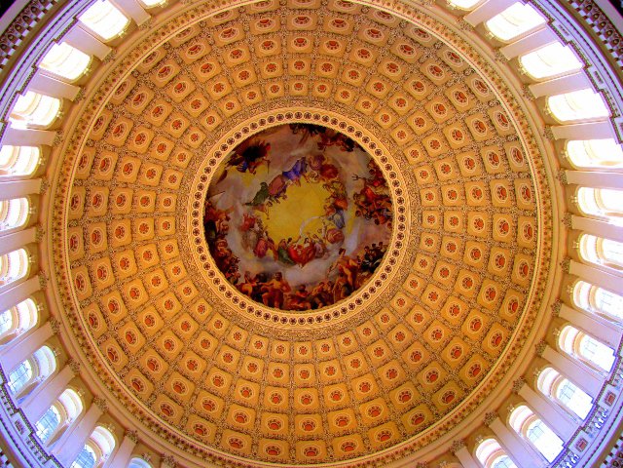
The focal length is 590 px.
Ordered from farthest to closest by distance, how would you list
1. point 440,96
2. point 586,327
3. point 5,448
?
point 440,96 → point 586,327 → point 5,448

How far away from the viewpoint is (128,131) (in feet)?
81.8

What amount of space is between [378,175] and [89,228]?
1359 cm

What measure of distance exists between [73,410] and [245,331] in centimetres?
931

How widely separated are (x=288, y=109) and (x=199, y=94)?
420 centimetres

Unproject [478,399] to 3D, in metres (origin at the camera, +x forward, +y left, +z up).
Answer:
(24.44, -6.89, -6.81)

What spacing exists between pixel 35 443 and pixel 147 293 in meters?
10.3

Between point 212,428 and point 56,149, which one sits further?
point 212,428

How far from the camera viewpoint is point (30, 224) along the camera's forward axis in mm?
20625

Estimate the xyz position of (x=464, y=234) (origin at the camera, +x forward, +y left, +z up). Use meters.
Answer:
(27.41, -7.09, -0.02)

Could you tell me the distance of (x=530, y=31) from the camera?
1727 cm

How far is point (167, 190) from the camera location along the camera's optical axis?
90.8ft

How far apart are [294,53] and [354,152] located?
6072mm

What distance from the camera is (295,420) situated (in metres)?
27.6

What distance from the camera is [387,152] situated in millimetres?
28031

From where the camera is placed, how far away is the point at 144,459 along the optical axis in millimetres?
23109

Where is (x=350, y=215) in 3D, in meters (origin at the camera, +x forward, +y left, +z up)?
(30.91, -2.06, 0.94)

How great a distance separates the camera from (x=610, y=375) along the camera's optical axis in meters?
18.1

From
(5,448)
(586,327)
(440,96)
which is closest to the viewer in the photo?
(5,448)

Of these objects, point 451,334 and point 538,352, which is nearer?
point 538,352

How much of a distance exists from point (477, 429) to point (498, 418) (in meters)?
1.07

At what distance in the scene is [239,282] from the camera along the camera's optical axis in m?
30.1

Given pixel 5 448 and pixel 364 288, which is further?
pixel 364 288
